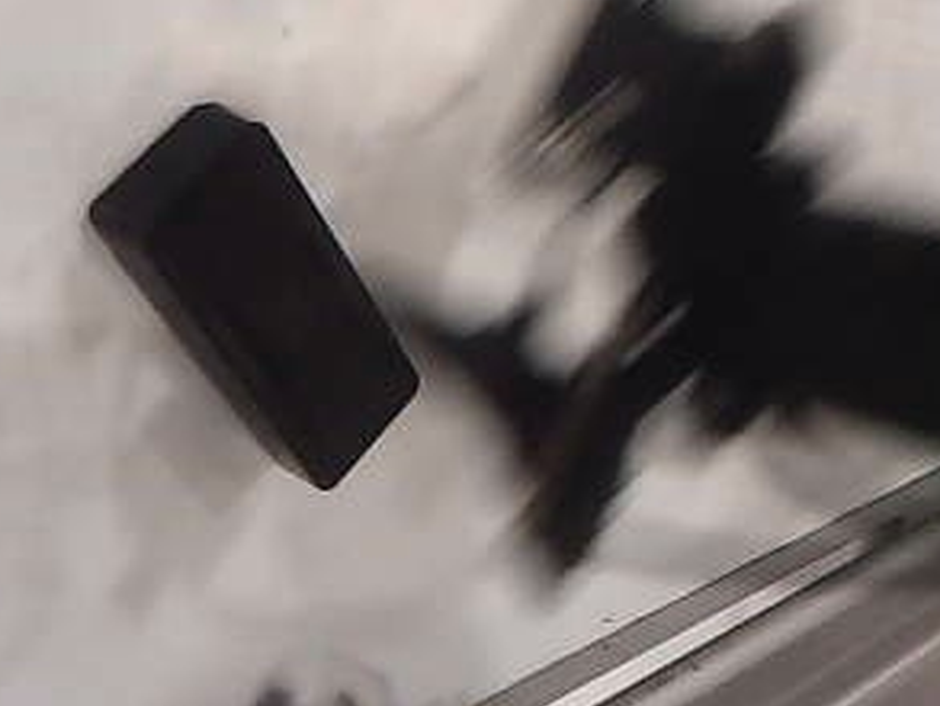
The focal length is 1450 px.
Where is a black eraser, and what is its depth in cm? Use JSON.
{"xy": [206, 219], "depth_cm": 41.3}
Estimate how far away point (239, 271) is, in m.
0.425
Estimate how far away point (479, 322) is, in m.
0.532
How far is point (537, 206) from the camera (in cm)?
53.9
